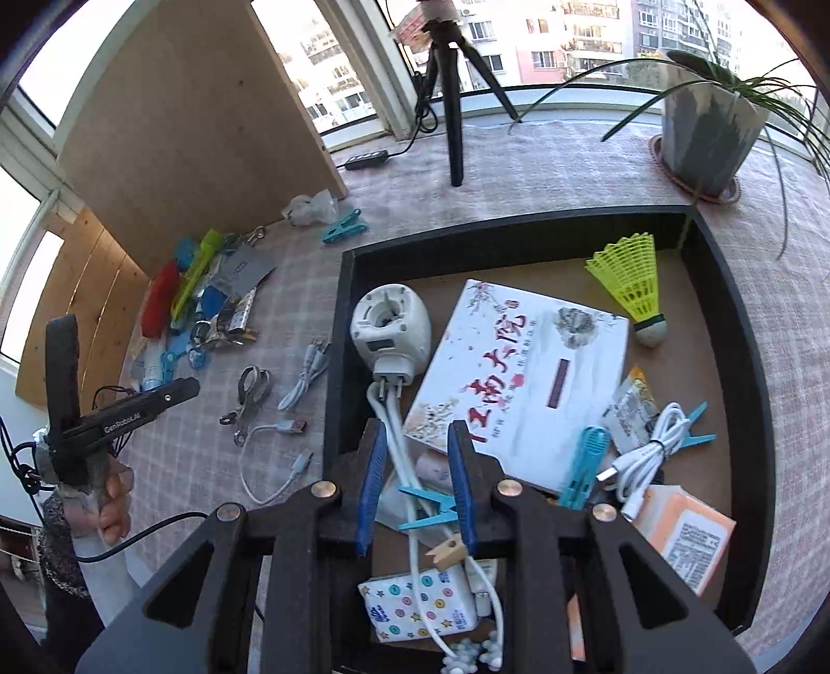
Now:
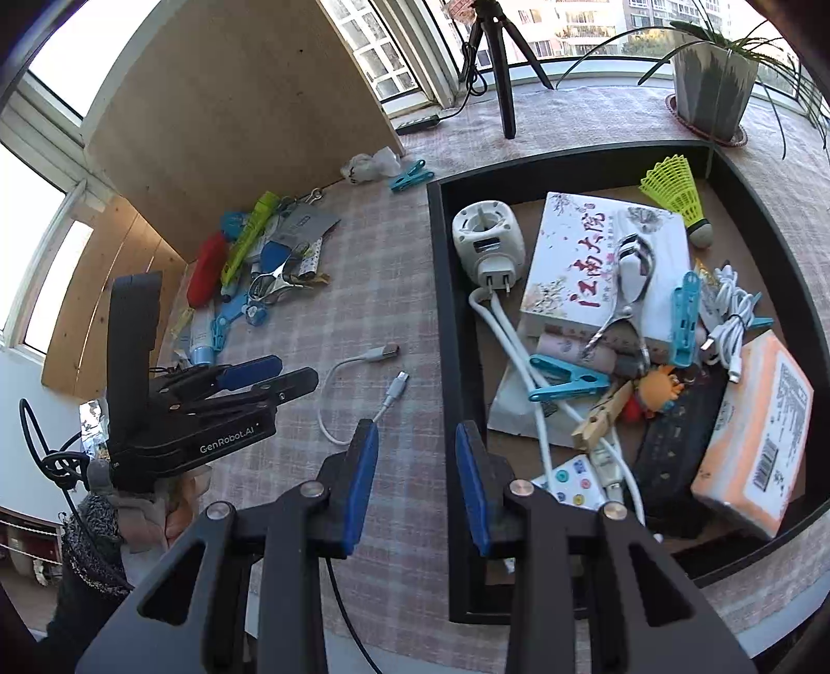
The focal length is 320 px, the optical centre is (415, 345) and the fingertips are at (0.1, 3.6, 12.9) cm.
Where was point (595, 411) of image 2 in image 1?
[456, 536]
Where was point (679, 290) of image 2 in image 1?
[587, 432]
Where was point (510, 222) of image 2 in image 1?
[409, 319]
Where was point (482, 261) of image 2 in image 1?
[377, 358]
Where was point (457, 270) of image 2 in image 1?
[352, 364]
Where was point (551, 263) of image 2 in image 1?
[446, 380]
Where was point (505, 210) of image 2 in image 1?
[410, 300]
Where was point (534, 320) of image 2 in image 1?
[414, 443]
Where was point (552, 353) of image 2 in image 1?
[428, 478]
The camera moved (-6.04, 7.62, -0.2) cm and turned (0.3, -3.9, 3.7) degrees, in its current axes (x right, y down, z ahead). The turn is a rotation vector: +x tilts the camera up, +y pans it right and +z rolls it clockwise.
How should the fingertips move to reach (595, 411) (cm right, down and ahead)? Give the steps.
Match in image 1: (456, 536)
Lens distortion: too large to triangulate
Estimated depth ≈ 16.7 cm
Right of the camera ≈ 10.7 cm
Down from the camera ≈ 3.9 cm
Offset = (right, down, depth) - fingertips = (10.7, 3.9, 16.7) - (0.1, 3.6, 12.9) = (10.6, 0.3, 3.8) cm
Between the fingers? no
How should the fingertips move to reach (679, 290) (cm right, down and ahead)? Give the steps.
Match in image 1: (587, 432)
Lens distortion: too large to triangulate
Estimated depth ≈ 15.3 cm
Right of the camera ≈ 17.1 cm
Down from the camera ≈ -3.6 cm
Offset = (right, down, depth) - fingertips = (17.1, -3.6, 15.3) - (0.1, 3.6, 12.9) = (17.0, -7.2, 2.4) cm
Between the fingers? no
